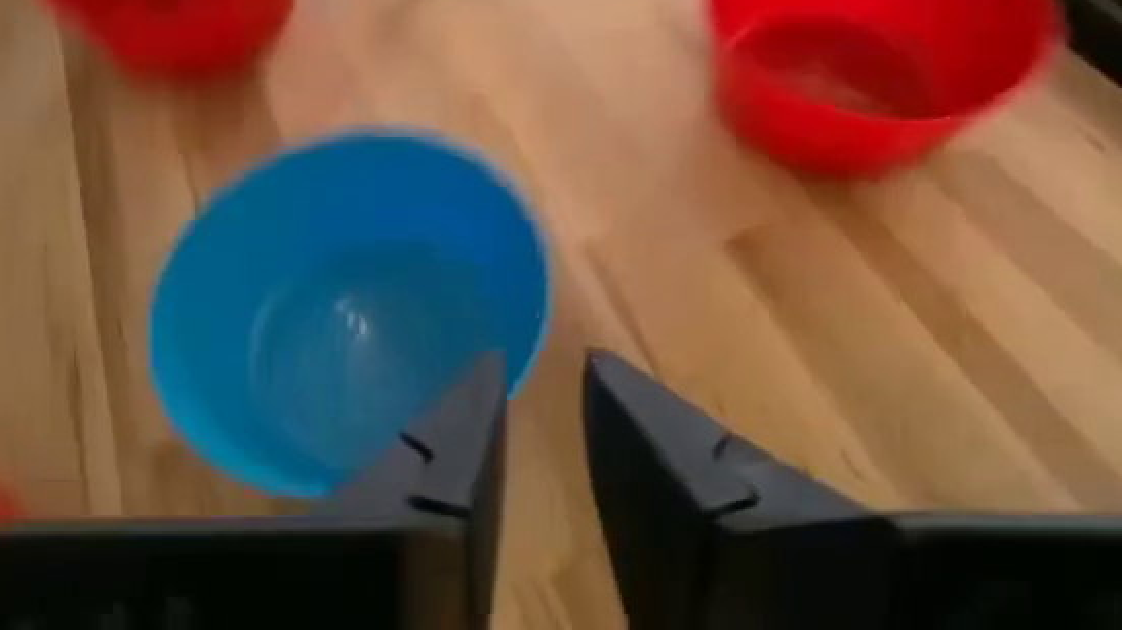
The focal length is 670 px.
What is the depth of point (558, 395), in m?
0.22
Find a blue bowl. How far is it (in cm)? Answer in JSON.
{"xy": [357, 267], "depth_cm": 24.5}
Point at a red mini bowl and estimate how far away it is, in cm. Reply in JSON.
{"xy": [887, 17], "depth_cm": 28.1}
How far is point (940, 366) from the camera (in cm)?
21.3
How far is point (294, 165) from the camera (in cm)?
22.4
